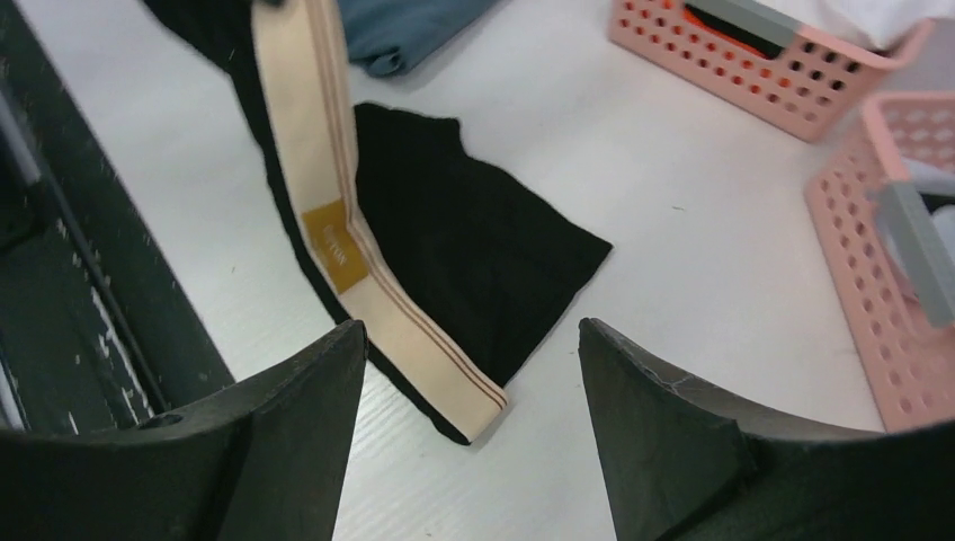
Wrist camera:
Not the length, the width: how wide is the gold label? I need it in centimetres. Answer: 2.2
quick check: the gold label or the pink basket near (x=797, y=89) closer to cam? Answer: gold label
